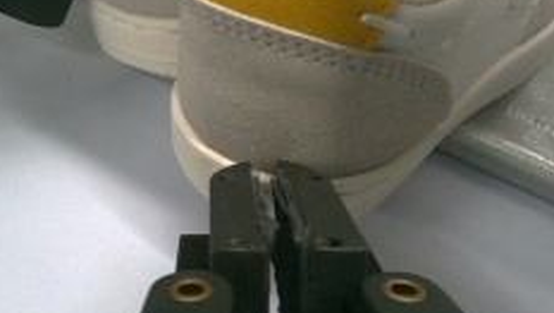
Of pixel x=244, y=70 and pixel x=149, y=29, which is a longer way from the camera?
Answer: pixel x=149, y=29
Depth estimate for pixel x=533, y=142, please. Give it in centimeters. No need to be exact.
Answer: around 16 centimeters
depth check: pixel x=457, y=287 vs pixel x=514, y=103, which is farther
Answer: pixel x=514, y=103
